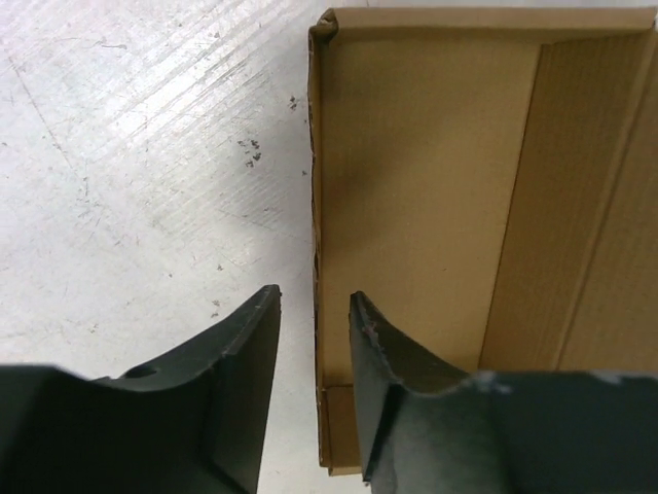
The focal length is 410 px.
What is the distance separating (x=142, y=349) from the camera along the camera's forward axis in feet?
0.668

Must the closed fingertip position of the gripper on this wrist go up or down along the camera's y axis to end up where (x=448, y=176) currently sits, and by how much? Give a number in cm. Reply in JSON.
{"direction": "up", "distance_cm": 5.0}

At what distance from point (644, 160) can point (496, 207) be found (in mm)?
70

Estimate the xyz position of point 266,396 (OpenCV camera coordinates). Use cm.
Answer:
(-1.8, 4.2, 11.8)

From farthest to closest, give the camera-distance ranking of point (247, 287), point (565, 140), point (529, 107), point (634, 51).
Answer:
point (247, 287)
point (529, 107)
point (565, 140)
point (634, 51)

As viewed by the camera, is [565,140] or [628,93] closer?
[628,93]

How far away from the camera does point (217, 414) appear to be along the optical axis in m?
0.064

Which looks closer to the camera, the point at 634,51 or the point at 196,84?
the point at 634,51

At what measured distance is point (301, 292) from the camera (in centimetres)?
19.7

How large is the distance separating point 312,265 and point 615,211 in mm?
119

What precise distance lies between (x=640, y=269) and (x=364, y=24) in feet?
0.349

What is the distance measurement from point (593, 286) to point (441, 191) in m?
0.070

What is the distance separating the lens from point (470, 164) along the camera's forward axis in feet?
0.574

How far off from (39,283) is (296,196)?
0.125 m

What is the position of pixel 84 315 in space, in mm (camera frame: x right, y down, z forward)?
(-116, 31, 192)

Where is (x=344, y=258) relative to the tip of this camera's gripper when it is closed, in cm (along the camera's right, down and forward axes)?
(1.3, -1.4, 4.1)

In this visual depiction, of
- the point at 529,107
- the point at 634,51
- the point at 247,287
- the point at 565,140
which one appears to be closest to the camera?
the point at 634,51

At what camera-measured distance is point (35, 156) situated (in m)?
0.160

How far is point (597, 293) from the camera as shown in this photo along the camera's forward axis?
13.5cm

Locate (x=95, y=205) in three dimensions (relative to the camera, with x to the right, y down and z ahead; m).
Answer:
(-0.098, -0.020, 0.170)

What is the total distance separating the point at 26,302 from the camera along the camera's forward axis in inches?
7.35

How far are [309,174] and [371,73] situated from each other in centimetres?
4.7

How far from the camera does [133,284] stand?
187 millimetres

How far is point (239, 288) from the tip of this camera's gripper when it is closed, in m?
0.057

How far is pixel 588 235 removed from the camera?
13.8 centimetres

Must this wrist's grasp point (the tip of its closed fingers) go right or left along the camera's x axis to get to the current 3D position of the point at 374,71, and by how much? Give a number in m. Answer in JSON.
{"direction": "right", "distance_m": 0.024}

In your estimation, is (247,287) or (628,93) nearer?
(628,93)
